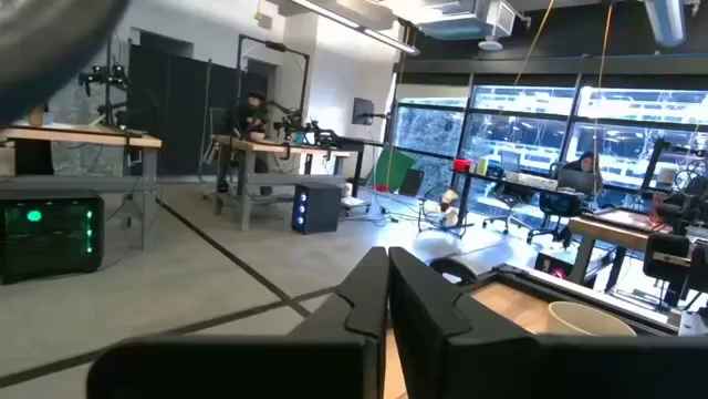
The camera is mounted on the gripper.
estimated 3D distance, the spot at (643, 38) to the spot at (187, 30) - 4.91 m
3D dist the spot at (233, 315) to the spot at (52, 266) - 1.15 m
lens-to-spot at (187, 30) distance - 4.25 m
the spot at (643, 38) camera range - 3.46 m
